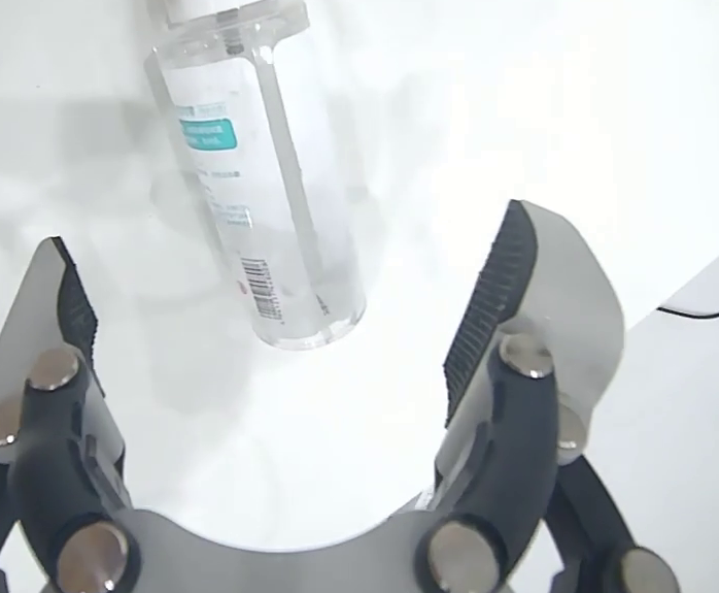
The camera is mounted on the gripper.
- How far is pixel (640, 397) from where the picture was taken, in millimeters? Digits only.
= 1237
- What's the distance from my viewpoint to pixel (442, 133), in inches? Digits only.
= 6.3
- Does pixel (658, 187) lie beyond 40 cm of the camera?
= no
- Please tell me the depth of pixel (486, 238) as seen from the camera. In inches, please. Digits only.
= 7.4
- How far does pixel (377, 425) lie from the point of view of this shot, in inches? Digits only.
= 9.5
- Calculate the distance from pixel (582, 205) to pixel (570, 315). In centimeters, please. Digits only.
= 11.3
